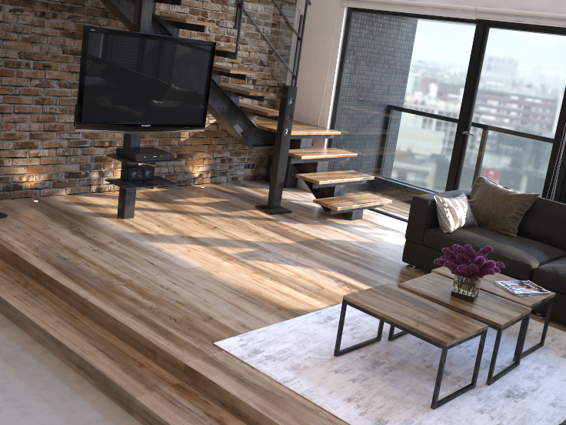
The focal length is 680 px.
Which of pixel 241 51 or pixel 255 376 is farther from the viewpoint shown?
pixel 241 51

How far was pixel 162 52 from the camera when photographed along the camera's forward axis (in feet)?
17.5

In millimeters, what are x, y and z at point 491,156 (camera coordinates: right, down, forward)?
(1920, -514, 6197)

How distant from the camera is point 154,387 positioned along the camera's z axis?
3.38 m

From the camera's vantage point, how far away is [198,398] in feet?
10.9

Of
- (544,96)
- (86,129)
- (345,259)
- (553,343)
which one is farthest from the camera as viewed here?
(544,96)

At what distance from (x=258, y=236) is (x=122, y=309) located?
1.91 meters

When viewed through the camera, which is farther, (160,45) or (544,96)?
(544,96)

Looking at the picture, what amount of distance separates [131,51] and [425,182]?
10.2 ft

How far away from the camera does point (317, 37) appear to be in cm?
739

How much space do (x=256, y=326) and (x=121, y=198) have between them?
7.28ft

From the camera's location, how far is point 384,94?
6.93 meters

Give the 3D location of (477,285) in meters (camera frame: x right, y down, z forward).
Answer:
(1.08, 0.40, 3.77)

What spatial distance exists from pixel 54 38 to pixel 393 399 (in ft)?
13.5

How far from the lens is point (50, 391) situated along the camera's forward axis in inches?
135

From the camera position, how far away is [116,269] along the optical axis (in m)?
4.56

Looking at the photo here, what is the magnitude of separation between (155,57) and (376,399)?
3231 millimetres

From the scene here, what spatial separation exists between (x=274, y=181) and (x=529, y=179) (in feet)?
7.67

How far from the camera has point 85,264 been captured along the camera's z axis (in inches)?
180

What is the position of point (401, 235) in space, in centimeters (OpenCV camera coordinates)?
(111, 21, 635)

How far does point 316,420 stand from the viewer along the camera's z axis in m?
3.07

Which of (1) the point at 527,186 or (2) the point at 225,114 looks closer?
(1) the point at 527,186

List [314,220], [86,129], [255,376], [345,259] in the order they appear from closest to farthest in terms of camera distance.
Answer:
[255,376]
[86,129]
[345,259]
[314,220]
